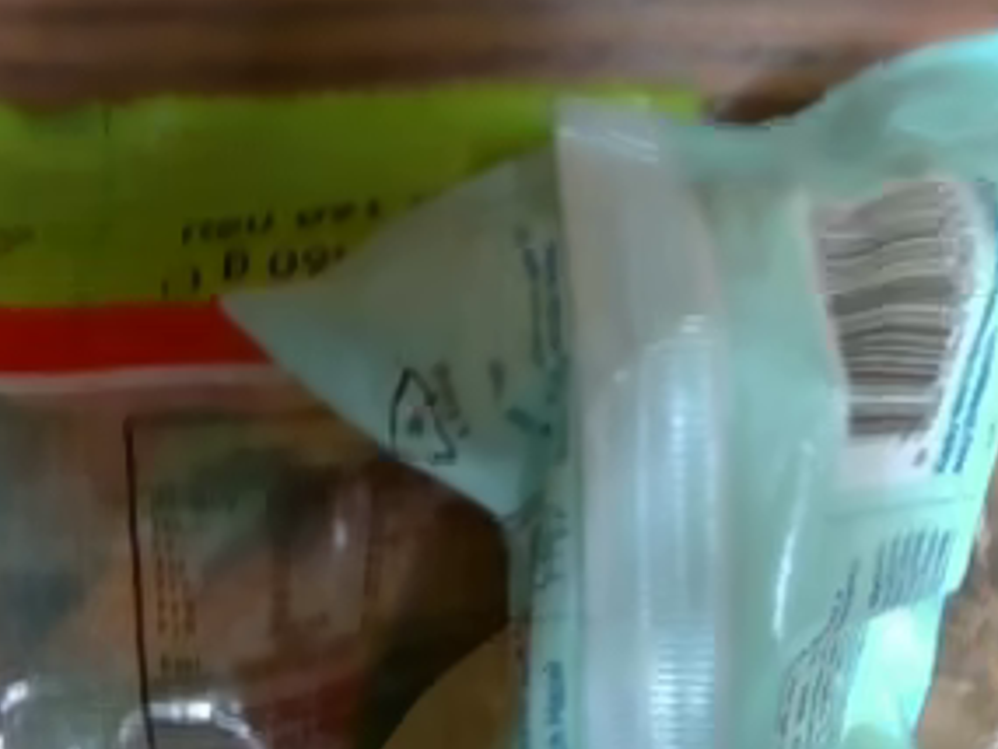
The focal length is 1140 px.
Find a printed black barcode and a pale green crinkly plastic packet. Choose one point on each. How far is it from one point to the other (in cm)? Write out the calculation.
Printed black barcode: at (905, 239), depth ≈ 9.9 cm
Pale green crinkly plastic packet: at (716, 404), depth ≈ 9.0 cm
Gap across the image ≈ 2.3 cm
Depth gap = 9.9 − 9.0 = 0.9 cm
Total distance = √(gap across the image² + depth gap²) = √(2.3² + 0.9²) = 2.5 cm
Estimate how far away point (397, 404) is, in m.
0.104
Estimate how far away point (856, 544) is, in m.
0.099
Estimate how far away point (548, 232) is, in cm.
9.8
